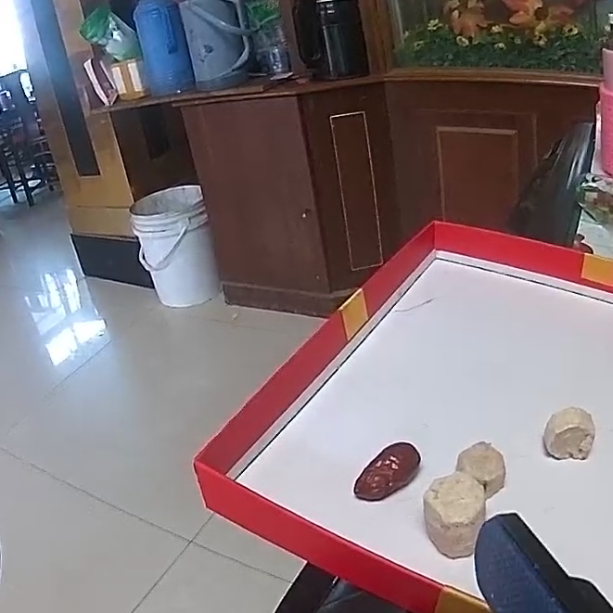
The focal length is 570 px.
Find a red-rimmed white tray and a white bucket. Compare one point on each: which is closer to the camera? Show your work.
Red-rimmed white tray: pixel (477, 332), depth ≈ 31.2 cm
White bucket: pixel (173, 232), depth ≈ 189.2 cm
Comparison: 31.2 < 189.2
Closer: red-rimmed white tray
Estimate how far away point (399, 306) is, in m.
0.34
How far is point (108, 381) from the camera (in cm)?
174.4
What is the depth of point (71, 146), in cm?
208.4
